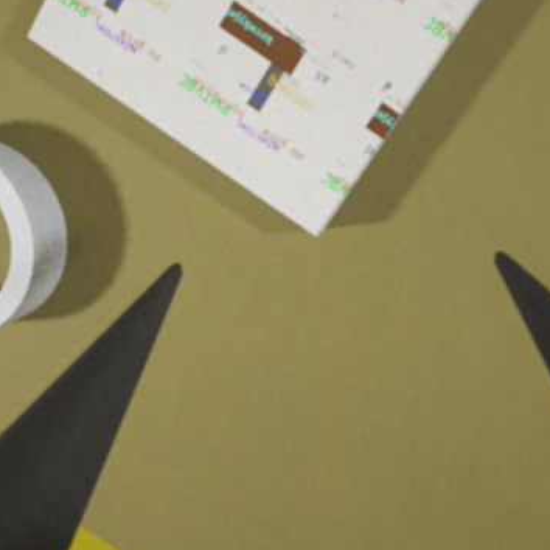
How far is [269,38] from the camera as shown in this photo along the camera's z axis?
0.197m

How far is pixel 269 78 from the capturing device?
7.93 inches

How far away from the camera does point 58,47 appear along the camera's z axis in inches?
8.63

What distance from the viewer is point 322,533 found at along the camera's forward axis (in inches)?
10.72

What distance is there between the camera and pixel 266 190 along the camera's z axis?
214 millimetres

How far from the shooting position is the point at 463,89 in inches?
7.94

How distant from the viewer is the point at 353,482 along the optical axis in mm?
261

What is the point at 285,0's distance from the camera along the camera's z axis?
19.2 cm

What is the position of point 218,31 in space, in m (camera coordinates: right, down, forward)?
(-0.023, -0.101, 0.201)

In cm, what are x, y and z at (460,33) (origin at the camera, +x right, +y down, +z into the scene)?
(7.9, -10.4, 19.6)

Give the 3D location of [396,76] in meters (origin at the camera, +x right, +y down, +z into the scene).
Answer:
(0.049, -0.080, 0.189)

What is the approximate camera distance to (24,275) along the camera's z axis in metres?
0.246
